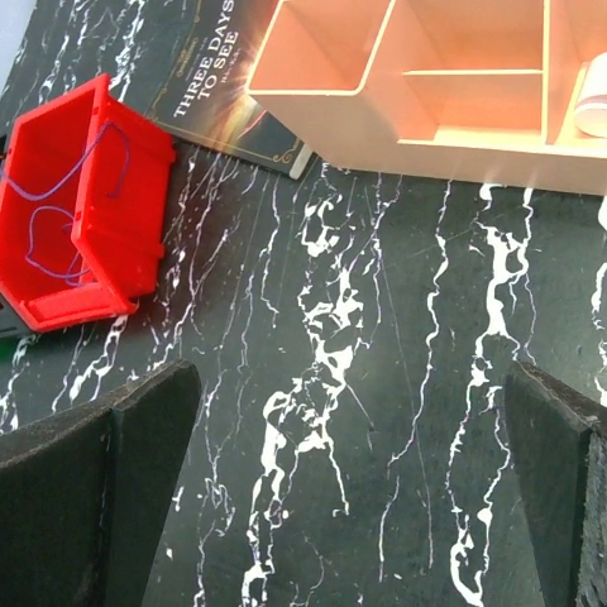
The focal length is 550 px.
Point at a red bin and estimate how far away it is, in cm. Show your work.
Position in the image: (44, 249)
Edges: (58, 328), (108, 79)
Size in the image = √((108 - 58)² + (328 - 79)²) = 254 px
Actual size ≈ 19.9 cm
Distance from the camera = focal length × actual size / size in the image = 550 × 19.9 / 254 = 43.1 cm
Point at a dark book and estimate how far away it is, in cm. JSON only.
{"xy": [205, 110], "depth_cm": 46.0}
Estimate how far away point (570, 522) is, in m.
0.100
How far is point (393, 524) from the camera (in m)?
0.291
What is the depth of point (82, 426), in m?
0.093
